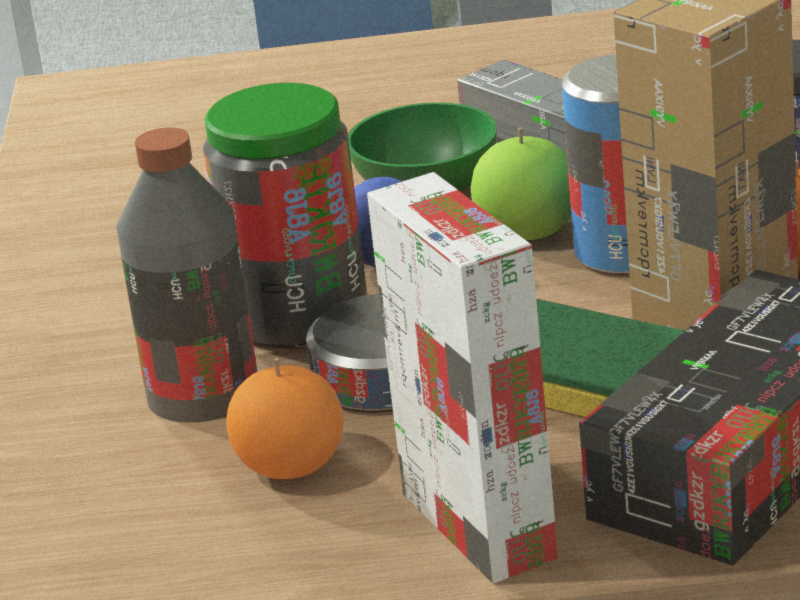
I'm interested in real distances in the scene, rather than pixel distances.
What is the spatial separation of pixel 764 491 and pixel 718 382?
64mm

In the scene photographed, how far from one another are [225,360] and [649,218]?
0.829ft

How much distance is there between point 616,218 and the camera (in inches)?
56.27

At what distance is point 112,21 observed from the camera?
13.472 ft

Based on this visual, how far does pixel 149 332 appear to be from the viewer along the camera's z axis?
52.36 inches

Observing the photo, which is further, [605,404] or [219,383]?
[219,383]

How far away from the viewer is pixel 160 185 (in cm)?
129.9

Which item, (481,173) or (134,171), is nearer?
(481,173)

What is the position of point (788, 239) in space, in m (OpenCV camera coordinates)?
(0.223, -0.035, 1.362)

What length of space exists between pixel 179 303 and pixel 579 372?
224mm

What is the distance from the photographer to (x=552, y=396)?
131.6 centimetres

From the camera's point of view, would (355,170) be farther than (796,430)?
Yes

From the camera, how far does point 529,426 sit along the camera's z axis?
115.3 centimetres

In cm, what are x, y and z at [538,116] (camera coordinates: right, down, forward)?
(9.3, -12.3, 159.2)

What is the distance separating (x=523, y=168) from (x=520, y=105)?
142 mm

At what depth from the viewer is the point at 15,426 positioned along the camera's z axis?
136.6cm

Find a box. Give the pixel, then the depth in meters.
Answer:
[465, 373], 1.131 meters

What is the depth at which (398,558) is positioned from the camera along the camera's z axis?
1211mm
